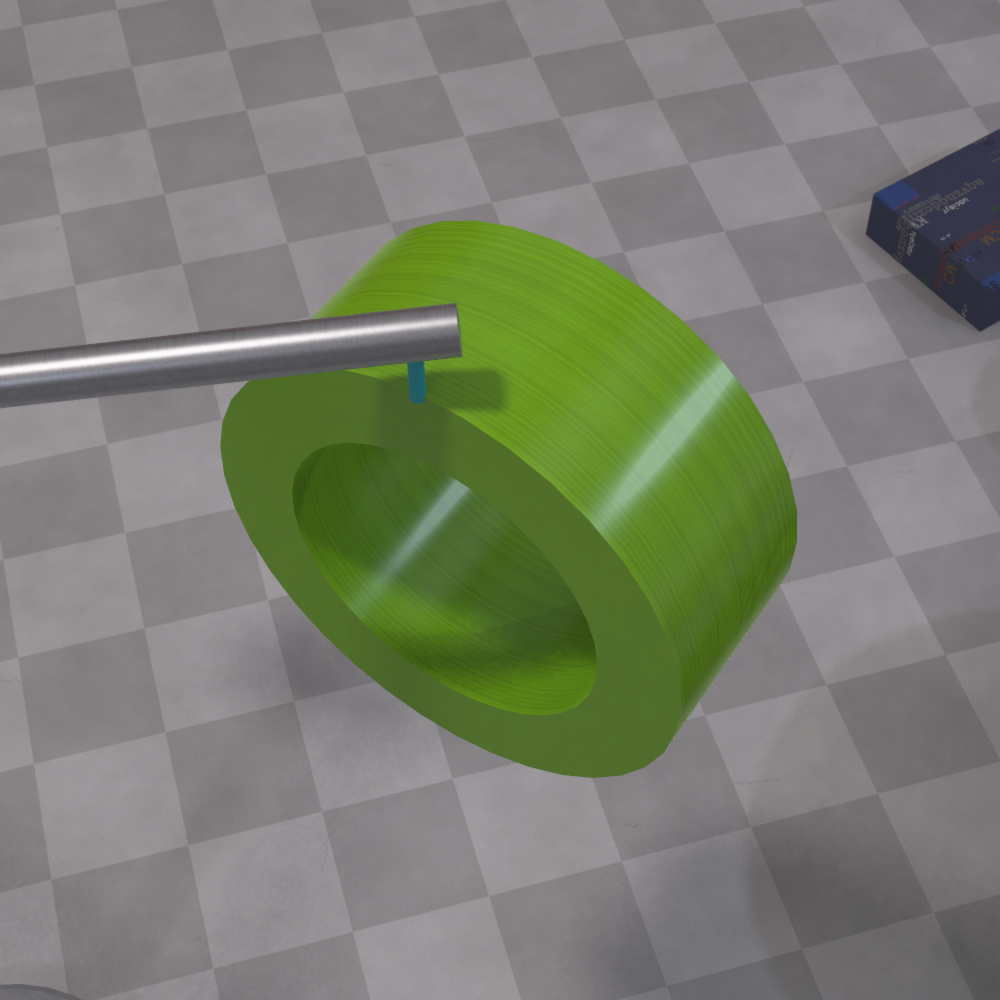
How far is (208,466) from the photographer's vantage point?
2.671 feet

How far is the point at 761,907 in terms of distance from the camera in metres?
0.682

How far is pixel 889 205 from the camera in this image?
2.872 feet

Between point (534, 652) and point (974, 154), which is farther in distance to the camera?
point (974, 154)

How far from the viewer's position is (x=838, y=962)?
669 mm

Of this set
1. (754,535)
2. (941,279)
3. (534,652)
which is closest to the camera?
(754,535)

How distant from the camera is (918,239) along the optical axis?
0.868m

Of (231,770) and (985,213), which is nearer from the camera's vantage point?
(231,770)

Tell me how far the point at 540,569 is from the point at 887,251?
508 millimetres

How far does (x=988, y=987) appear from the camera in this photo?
663mm

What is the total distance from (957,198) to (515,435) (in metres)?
0.593

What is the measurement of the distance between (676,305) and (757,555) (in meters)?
0.513

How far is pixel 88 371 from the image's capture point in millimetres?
327

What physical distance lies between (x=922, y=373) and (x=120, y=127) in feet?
1.382

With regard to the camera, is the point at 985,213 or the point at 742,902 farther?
the point at 985,213

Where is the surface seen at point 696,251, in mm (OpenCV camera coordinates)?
(94, -119, 896)

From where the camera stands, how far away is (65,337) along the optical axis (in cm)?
86.3

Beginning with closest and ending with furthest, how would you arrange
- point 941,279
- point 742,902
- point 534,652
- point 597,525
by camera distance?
point 597,525 → point 534,652 → point 742,902 → point 941,279

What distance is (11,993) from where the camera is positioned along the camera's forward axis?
2.127 ft

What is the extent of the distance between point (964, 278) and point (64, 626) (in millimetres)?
427

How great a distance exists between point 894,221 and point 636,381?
55.9 centimetres

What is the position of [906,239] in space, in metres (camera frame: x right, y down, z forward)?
(0.190, -0.122, 0.876)

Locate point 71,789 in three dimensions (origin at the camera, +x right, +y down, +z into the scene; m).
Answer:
(-0.164, 0.111, 0.715)
